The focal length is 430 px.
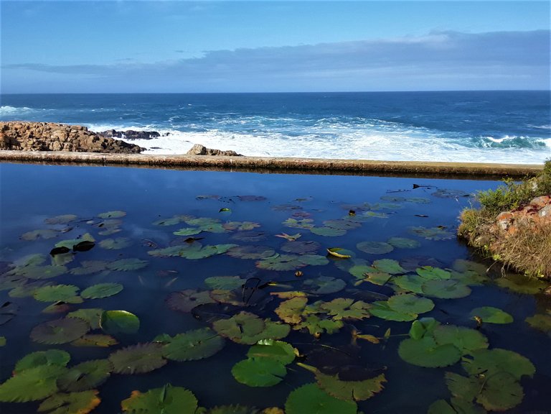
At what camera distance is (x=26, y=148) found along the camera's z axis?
35.2 feet

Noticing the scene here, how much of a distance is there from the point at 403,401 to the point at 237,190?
4.73 meters

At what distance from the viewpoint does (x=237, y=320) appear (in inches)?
114

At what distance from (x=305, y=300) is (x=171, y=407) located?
4.33 feet

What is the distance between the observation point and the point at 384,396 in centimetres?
226

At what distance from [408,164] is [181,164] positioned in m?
4.23

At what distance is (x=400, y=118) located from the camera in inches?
1320

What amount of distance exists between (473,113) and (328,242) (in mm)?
38172

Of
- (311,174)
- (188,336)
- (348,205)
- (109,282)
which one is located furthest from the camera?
(311,174)

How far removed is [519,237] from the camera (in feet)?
12.8

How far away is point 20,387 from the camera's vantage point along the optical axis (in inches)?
88.7

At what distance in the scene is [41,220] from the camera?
5.00m

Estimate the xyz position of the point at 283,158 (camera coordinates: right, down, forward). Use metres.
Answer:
(0.14, -0.92, 8.19)

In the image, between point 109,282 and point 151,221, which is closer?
point 109,282

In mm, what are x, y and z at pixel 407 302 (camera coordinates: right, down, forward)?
(972, 703, 3168)

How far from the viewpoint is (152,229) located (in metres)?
4.70

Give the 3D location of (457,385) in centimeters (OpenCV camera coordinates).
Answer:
(98, 96, 232)

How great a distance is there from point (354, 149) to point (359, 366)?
45.3 ft

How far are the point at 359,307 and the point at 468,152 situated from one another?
1395cm

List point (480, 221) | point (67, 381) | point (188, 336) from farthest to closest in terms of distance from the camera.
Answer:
point (480, 221)
point (188, 336)
point (67, 381)

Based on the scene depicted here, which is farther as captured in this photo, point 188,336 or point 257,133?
point 257,133

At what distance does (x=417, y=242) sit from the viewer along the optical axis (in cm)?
439

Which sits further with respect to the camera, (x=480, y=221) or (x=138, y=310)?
(x=480, y=221)
